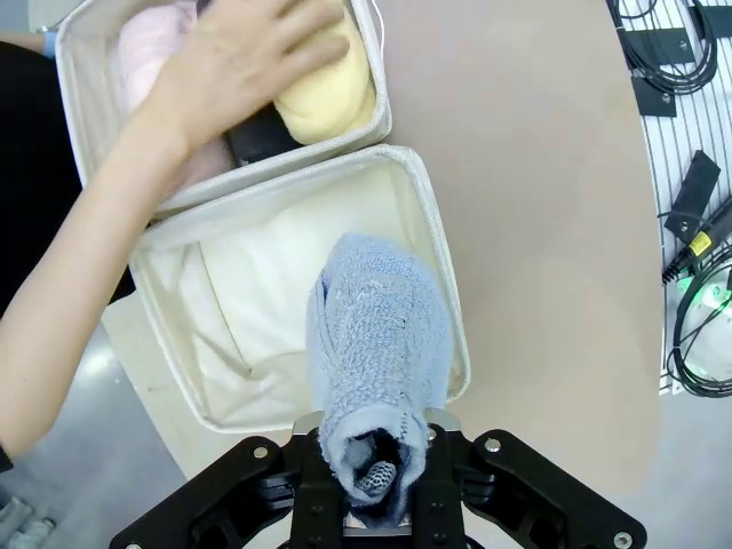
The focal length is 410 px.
Is the camera more than 10 centimetres away from the surface at (82, 256)?

yes

How far does the surface at (225, 405) lie from the point of view of this shot in cm?

42

Which is farther out, the surface at (501, 152) or the surface at (154, 447)?

surface at (154, 447)

Find the real distance, not the image one, between the surface at (501, 152) and the surface at (590, 466). Report lengths in cm.

47

